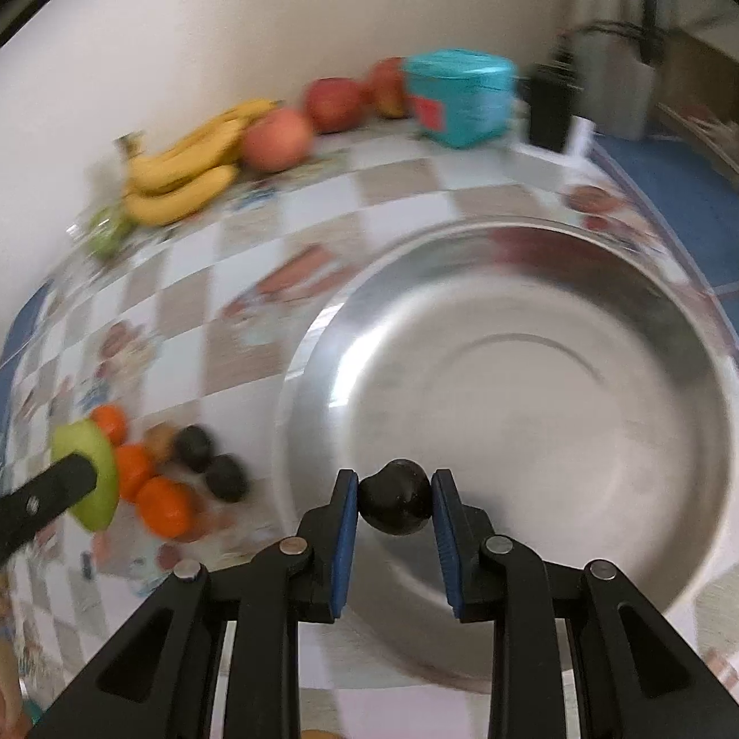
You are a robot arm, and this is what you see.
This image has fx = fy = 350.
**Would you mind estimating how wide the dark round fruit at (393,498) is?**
26mm

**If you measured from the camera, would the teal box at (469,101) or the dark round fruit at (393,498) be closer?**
The dark round fruit

